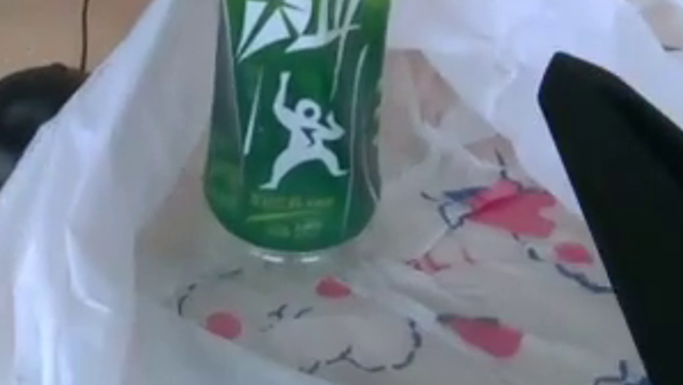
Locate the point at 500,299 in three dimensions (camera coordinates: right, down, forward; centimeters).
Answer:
(5.8, 4.0, 31.2)

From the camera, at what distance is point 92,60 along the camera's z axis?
43.2cm

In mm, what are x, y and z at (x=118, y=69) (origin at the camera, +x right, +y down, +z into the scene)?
(-78, -43, 254)

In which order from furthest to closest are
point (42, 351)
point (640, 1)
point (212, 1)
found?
point (640, 1) → point (212, 1) → point (42, 351)

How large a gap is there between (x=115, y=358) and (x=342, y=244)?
12.8 cm

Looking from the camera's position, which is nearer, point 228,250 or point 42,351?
point 42,351

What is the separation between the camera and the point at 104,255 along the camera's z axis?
0.776ft

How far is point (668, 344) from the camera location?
9.8 cm

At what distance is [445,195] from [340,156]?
0.311 feet

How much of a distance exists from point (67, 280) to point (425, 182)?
0.19 metres

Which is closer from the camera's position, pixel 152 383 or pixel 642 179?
pixel 642 179

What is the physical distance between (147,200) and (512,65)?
0.622 ft

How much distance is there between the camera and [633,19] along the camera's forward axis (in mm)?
355

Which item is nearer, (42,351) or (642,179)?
(642,179)

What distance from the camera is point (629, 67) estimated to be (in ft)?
1.14

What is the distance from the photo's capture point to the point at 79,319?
216 millimetres

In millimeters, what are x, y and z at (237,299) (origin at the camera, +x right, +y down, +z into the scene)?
(-41, 41, 297)

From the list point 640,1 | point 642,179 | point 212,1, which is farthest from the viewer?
point 640,1

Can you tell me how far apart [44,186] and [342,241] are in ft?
0.38

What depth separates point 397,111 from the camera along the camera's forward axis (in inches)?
15.20

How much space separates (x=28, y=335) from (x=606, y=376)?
195 mm

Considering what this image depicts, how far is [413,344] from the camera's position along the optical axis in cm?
28.8

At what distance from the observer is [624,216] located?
0.10 meters
